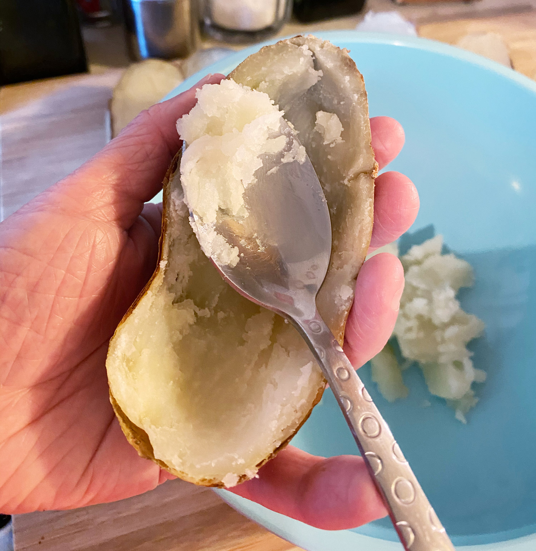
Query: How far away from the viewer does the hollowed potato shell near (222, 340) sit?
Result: Depth: 23.4 centimetres.
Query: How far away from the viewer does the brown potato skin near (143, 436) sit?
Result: Depth: 20.0 centimetres.
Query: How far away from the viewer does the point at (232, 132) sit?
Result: Depth: 22.3 centimetres.
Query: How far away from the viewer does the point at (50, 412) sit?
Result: Depth: 23.4 centimetres.
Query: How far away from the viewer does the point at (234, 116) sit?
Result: Depth: 22.3 centimetres.
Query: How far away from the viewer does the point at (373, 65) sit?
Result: Depth: 33.4 centimetres.
